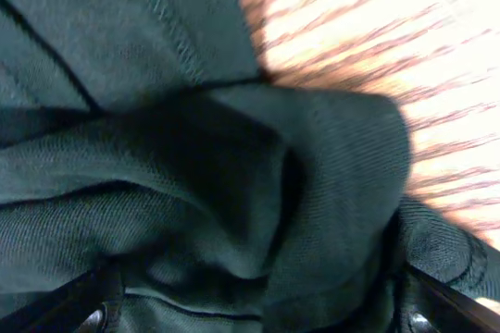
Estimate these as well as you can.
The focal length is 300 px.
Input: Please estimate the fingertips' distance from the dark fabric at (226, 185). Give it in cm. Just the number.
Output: 3.3
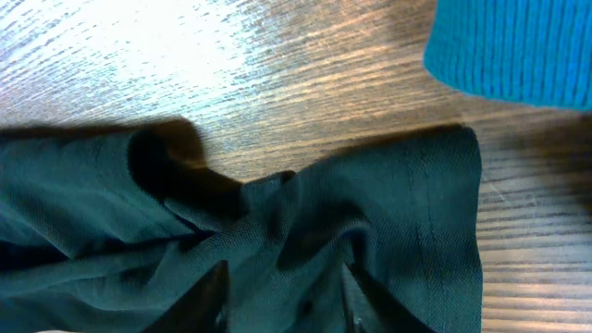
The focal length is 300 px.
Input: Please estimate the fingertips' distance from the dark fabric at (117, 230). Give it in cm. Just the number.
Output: 9.4
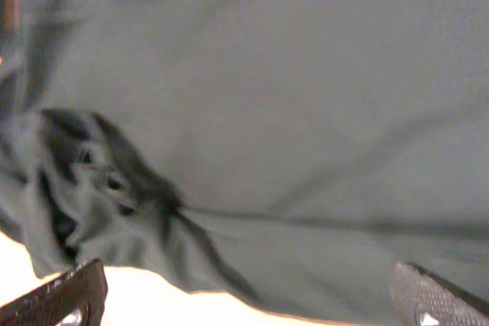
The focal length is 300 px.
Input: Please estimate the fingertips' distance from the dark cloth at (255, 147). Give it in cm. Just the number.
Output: 18.1
